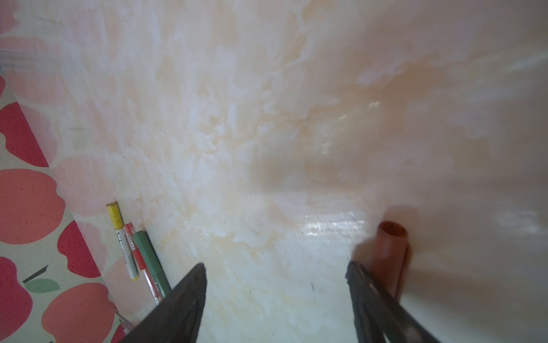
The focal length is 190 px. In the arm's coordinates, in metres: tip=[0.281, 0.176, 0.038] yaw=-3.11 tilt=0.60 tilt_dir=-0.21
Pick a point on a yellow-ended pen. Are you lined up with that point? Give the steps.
Yellow-ended pen: at (113, 207)
Spot straight below the gripper: (297, 241)
Error right in the image ≈ -0.293 m
Error up in the image ≈ -0.071 m, after correcting for the viewing angle (in raw pixels, the point is above the landing spot)
Image right, in the arm's axes = (cos(yaw), sin(yaw)) = (cos(-3.11), sin(-3.11)) = (-1.000, -0.032)
Image up, in the arm's axes = (-sin(yaw), cos(yaw)) = (0.032, -1.000)
Move = error right × image right + error up × image up = -0.293 × (-1.000, -0.032) + (-0.071) × (0.032, -1.000) = (0.291, 0.080) m
New position = tip + move = (0.281, 0.176) + (0.291, 0.080) = (0.572, 0.256) m
Length of the move = √(0.291² + 0.080²) = 0.302 m
Lined up (within 0.02 m)? 0.302 ≥ 0.02, so no
